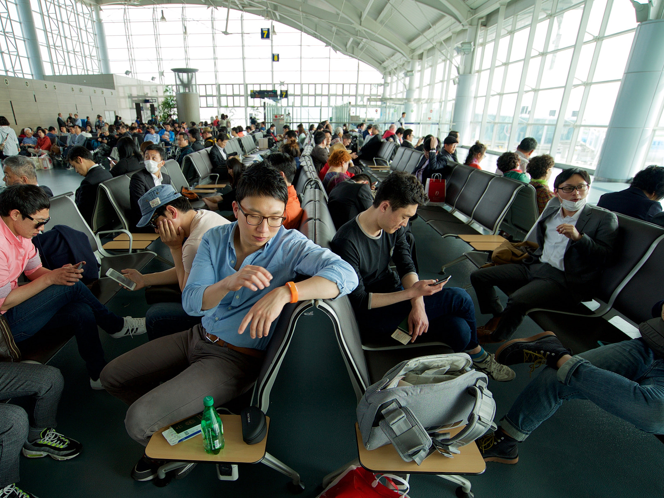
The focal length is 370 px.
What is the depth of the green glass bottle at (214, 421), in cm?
137.5
